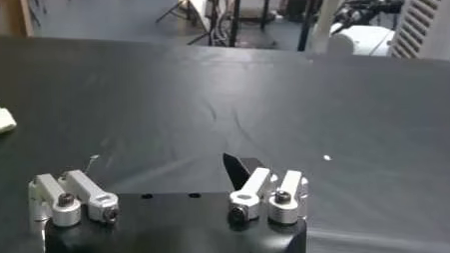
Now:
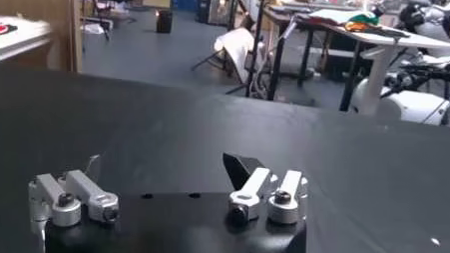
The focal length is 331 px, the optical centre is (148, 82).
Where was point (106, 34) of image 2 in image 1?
out of view
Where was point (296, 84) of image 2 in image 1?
[259, 28]
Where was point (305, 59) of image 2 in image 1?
[267, 2]
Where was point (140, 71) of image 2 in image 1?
[104, 28]
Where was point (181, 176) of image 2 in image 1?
[104, 126]
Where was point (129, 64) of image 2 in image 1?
[92, 22]
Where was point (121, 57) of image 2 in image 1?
[84, 16]
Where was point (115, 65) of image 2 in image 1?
[78, 24]
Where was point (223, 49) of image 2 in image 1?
out of view
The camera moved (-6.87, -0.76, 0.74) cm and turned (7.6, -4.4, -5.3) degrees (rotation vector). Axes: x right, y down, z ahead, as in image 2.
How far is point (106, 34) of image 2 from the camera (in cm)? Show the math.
In image 1: out of view, so can't triangulate
Estimated depth: about 476.5 cm
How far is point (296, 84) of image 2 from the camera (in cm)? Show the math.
In image 1: (259, 28)
Lens distortion: small
Without the rotation = (259, 28) rotated by (-7.6, 4.4, 5.3) degrees = (289, 83)
Disparity in x = 289 - 296 = -7 px, too small to triangulate
Estimated depth: about 319.1 cm
